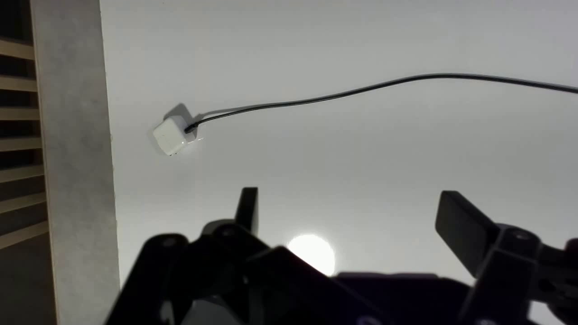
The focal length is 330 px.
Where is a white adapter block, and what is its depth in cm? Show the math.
Position in the image: (171, 136)
Opposite edges: (158, 144), (186, 125)
Apparent size = √((186 − 158)² + (144 − 125)²) = 34 px
True size ≈ 5.0 cm
Distance = focal length × true size / apparent size = 330 × 5.0 / 34 = 48.5 cm
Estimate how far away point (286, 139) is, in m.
0.454
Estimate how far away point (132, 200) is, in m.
0.562
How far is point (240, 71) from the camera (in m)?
0.451
